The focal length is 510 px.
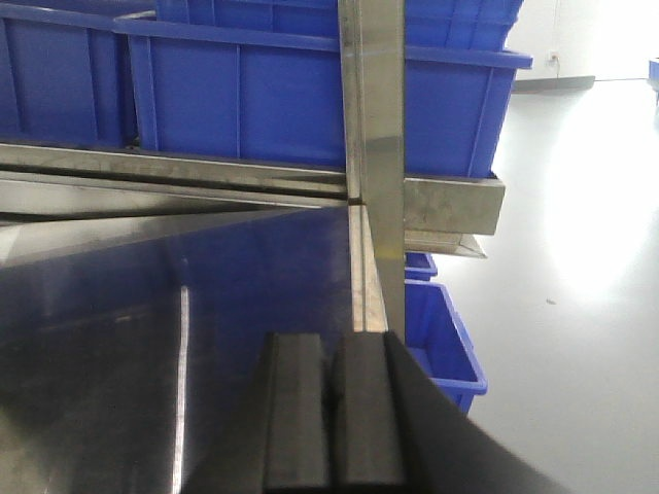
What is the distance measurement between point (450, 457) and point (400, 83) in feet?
1.588

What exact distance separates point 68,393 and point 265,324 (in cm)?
12.4

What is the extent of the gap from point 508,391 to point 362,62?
105.9 centimetres

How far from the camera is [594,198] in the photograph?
2419mm

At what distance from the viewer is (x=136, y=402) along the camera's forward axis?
0.289 m

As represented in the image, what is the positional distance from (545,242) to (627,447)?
3.393 feet

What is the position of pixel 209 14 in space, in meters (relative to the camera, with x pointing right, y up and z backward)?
(-0.133, 0.238, -0.570)

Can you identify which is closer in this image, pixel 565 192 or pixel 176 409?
pixel 176 409

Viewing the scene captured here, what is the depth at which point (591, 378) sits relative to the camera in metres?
1.322

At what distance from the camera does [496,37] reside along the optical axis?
582mm

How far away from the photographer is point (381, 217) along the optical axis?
57.8cm

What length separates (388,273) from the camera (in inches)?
23.79

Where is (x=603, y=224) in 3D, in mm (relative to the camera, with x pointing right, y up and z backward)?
(1146, 18, -2150)

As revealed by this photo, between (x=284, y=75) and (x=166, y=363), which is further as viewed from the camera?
(x=284, y=75)

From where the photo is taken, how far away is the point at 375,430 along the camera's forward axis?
0.086 meters

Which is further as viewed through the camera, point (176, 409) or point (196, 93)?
point (196, 93)

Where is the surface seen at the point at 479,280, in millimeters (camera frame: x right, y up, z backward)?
(529, -181, -1806)

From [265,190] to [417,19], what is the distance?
10.10 inches

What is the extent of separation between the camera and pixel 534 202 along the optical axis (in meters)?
2.414

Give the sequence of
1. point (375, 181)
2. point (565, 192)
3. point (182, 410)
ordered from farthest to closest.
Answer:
point (565, 192)
point (375, 181)
point (182, 410)

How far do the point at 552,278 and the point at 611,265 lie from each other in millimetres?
244

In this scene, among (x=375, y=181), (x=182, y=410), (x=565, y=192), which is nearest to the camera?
(x=182, y=410)

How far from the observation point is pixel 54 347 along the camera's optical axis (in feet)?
1.125
